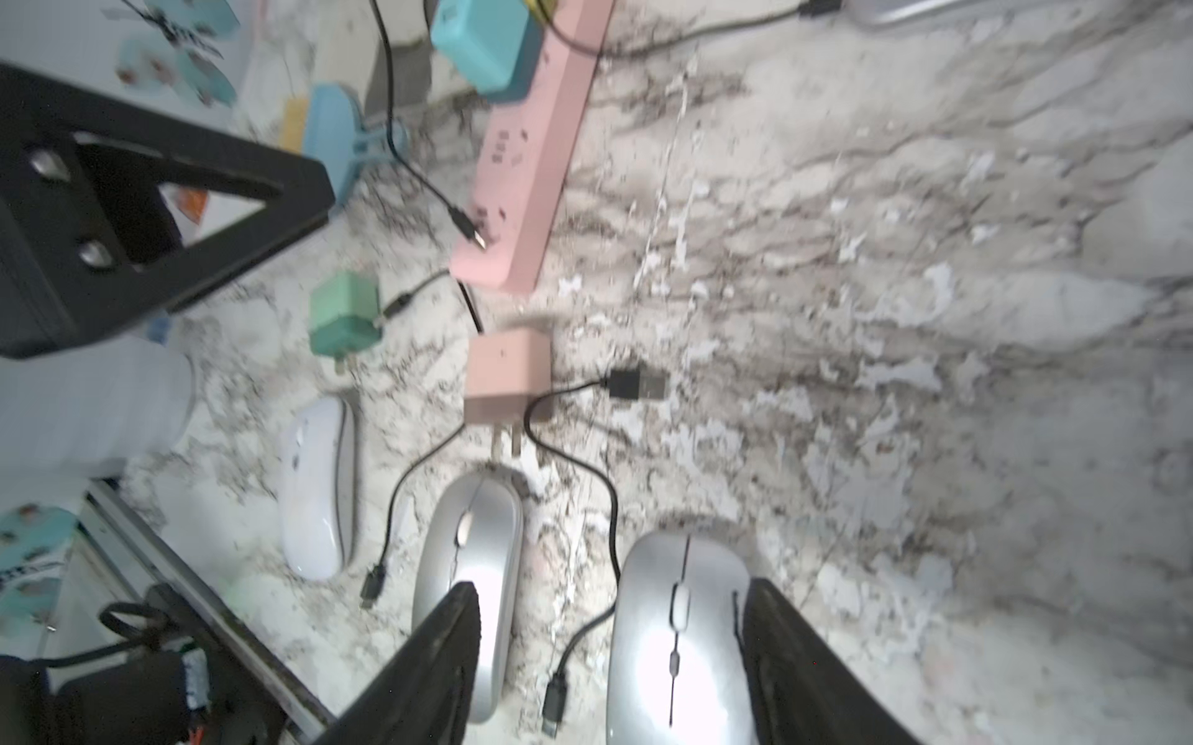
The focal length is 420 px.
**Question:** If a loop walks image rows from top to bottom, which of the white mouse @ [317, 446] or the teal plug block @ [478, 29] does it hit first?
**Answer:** the teal plug block

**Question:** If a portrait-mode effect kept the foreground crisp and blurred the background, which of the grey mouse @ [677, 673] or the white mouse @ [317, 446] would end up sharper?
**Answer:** the grey mouse

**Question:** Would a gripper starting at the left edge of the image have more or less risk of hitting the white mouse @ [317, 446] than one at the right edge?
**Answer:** more

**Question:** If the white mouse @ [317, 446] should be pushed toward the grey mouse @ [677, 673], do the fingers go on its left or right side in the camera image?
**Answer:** left

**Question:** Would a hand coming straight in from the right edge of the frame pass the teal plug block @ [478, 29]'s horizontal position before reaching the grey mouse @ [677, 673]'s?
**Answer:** no

